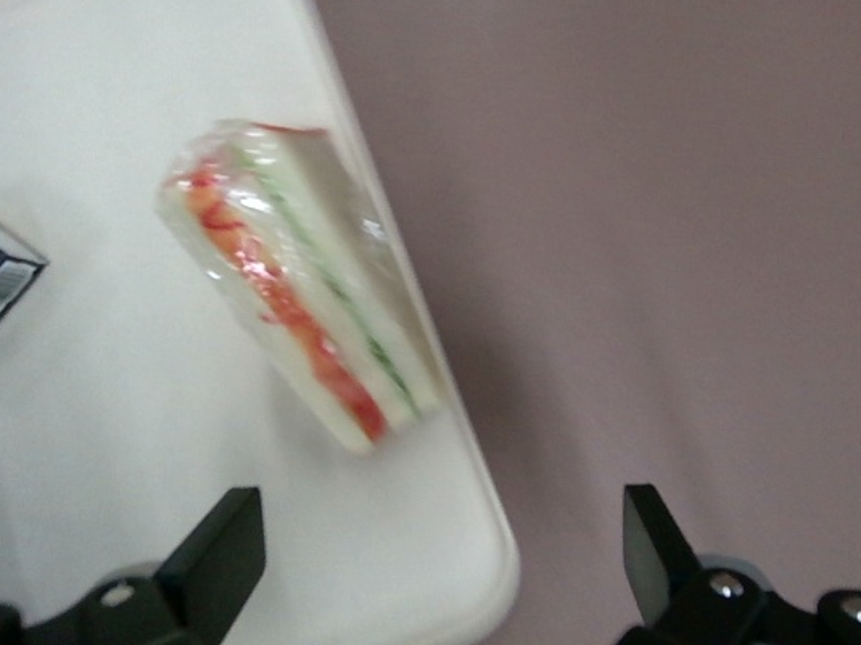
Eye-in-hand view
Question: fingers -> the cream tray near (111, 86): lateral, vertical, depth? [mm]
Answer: left 185, then up 131, then forward 178

